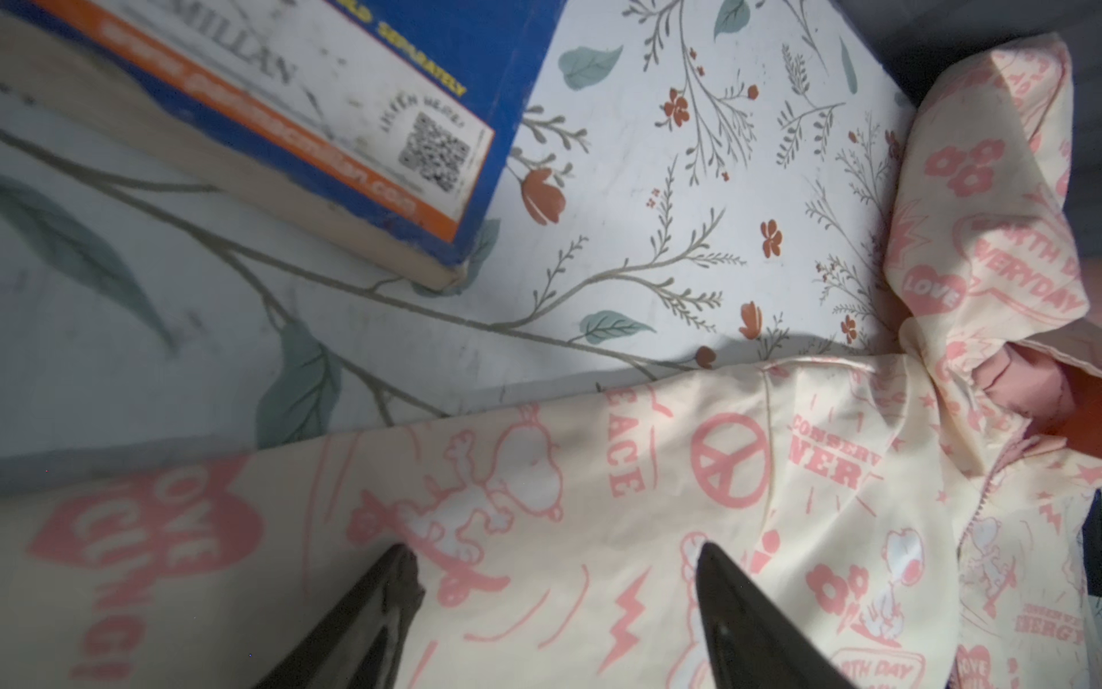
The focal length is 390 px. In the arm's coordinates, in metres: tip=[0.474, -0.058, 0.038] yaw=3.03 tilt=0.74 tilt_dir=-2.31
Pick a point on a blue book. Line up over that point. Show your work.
Blue book: at (298, 120)
Spot straight below the gripper: (526, 541)
Error right in the picture ≈ -0.057 m
Error up in the picture ≈ 0.085 m
Picture right, in the arm's axes = (cos(yaw), sin(yaw)) = (cos(3.03), sin(3.03)) = (-0.994, 0.111)
Picture up, in the arm's axes = (-sin(yaw), cos(yaw)) = (-0.111, -0.994)
Move = error right × picture right + error up × picture up = -0.057 × (-0.994, 0.111) + 0.085 × (-0.111, -0.994) = (0.047, -0.091) m
Target = tip + move = (0.474, -0.058) + (0.047, -0.091) = (0.521, -0.149) m
Length of the move = √(0.047² + (-0.091)²) = 0.102 m
Lined up already (within 0.02 m)? 0.102 ≥ 0.02, so no
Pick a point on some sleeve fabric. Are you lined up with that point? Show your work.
Sleeve fabric: at (597, 477)
Spot straight below the gripper: (526, 541)
Error right in the picture ≈ 0.025 m
Error up in the picture ≈ 0.014 m
Picture right, in the arm's axes = (cos(yaw), sin(yaw)) = (cos(3.03), sin(3.03)) = (-0.994, 0.111)
Picture up, in the arm's axes = (-sin(yaw), cos(yaw)) = (-0.111, -0.994)
Move = error right × picture right + error up × picture up = 0.025 × (-0.994, 0.111) + 0.014 × (-0.111, -0.994) = (-0.026, -0.011) m
Target = tip + move = (0.474, -0.058) + (-0.026, -0.011) = (0.448, -0.069) m
Length of the move = √((-0.026)² + (-0.011)²) = 0.028 m
Lined up (within 0.02 m)? 0.028 ≥ 0.02, so no
